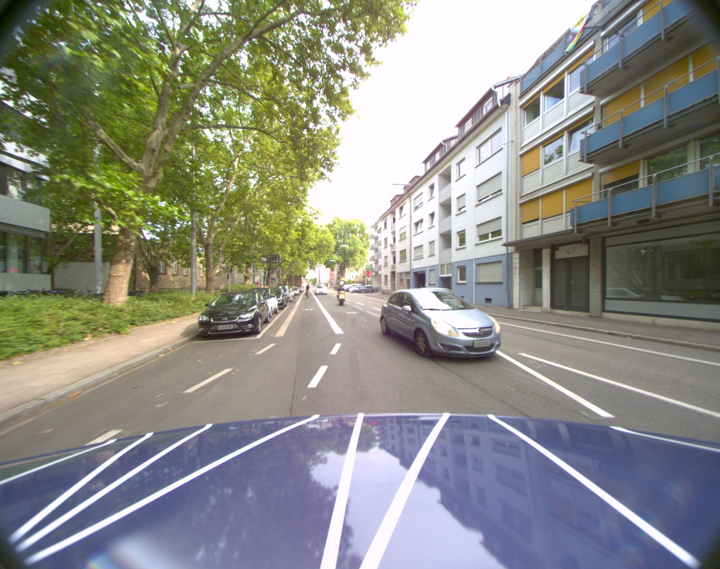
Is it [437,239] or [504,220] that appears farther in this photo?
[437,239]

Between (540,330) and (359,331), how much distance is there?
22.7 feet

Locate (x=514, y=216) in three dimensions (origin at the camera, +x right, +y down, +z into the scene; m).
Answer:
(8.88, -4.11, 14.65)

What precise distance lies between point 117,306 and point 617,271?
18.9m

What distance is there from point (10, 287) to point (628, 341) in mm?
31344

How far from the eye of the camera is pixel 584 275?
1112 cm

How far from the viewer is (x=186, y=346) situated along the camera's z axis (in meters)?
7.52

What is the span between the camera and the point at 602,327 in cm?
938

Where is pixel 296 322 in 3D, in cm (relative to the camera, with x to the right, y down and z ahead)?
(-298, 163, 1167)

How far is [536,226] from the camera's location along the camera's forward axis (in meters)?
13.4

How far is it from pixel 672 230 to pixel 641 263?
3.00m

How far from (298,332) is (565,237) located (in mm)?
11820

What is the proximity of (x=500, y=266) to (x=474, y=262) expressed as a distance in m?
2.48

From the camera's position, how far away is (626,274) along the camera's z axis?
34.8ft

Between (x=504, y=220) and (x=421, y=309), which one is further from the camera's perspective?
(x=504, y=220)

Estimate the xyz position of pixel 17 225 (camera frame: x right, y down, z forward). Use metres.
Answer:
(-22.20, -4.00, 16.30)

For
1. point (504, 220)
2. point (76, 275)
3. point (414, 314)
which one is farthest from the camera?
point (76, 275)

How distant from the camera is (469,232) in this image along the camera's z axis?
18.8 metres

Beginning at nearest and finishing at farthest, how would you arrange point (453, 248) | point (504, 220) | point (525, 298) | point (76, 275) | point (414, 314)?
point (414, 314), point (525, 298), point (504, 220), point (453, 248), point (76, 275)

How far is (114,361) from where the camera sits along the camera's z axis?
5.62m

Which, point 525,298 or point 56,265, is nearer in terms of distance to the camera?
point 525,298

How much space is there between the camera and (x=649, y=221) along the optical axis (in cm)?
806

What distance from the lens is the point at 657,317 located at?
8.79m
